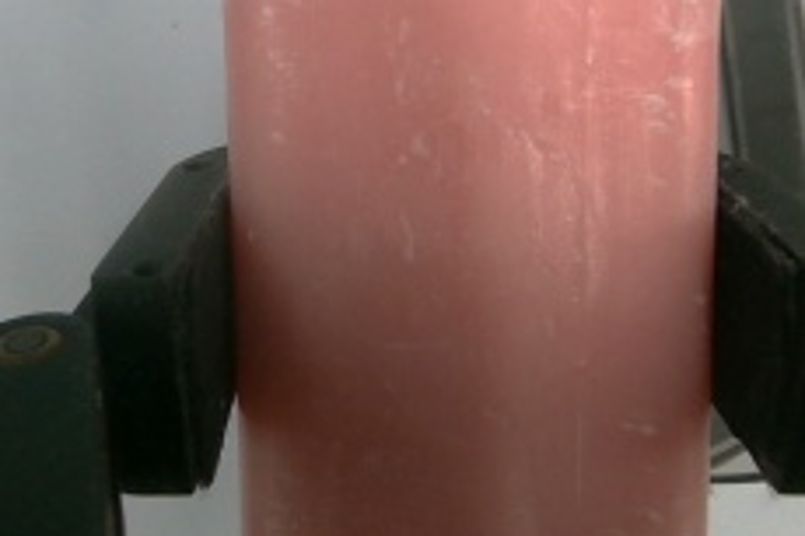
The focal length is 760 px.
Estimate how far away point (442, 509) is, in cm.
8.0
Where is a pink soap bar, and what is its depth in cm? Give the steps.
Pixel: (474, 50)
Edge pixels: (236, 246), (712, 246)
Apparent span = 712 - 236 = 476 px
True span ≈ 5.0 cm
Depth = focal length × true span / apparent span = 760 × 5.0 / 476 = 8.0 cm
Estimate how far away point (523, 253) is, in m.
0.076
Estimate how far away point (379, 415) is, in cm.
8.0
